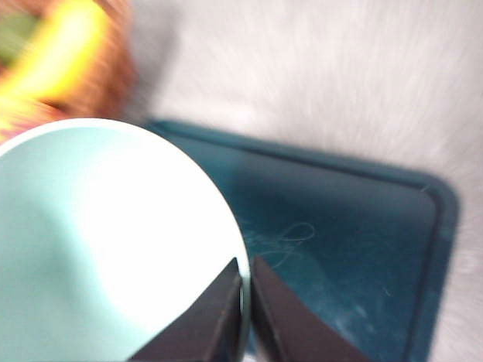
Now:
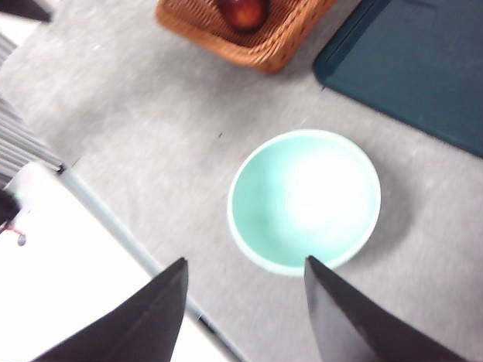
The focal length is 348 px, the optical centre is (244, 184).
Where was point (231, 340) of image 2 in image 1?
out of view
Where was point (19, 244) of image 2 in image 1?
out of view
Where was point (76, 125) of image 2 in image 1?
out of view
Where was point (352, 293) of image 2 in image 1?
on the gripper
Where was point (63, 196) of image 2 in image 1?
out of view
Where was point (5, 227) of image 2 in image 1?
out of view
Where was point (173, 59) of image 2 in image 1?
out of view
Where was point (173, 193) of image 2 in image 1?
out of view
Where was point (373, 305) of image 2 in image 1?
on the gripper
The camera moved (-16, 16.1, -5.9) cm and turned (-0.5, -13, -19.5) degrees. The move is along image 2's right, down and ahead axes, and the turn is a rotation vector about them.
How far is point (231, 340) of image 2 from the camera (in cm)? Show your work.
Match in image 1: out of view, so can't triangulate
Depth by eye ≈ 30.6 cm
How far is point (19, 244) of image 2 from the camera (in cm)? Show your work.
Match in image 1: out of view, so can't triangulate
Depth by eye ≈ 44.9 cm
